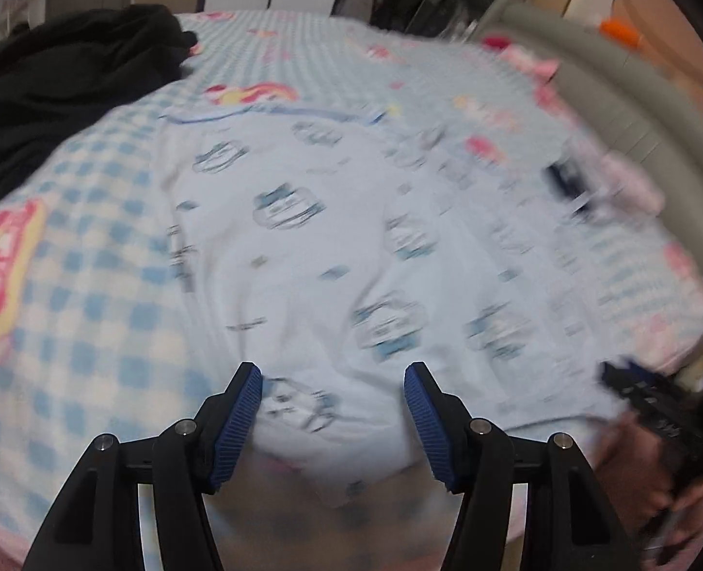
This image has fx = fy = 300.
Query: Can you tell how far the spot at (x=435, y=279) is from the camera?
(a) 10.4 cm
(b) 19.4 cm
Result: b
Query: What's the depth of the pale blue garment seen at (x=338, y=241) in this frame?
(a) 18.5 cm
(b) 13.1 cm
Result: a
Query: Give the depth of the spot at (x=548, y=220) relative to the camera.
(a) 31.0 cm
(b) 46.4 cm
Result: a
